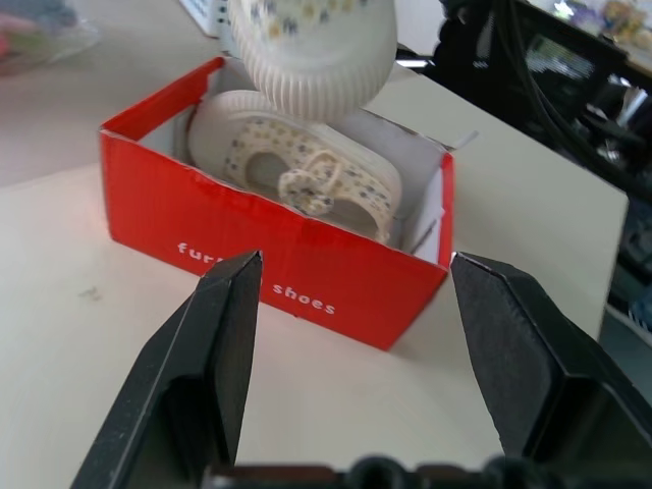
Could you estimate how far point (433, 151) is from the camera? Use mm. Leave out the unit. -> 287
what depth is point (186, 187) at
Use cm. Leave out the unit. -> 19.5
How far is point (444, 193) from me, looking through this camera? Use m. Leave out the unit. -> 0.252
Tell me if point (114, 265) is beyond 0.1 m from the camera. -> Yes.
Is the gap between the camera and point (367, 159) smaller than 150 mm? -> No.
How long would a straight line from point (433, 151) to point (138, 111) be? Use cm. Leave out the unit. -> 19.1
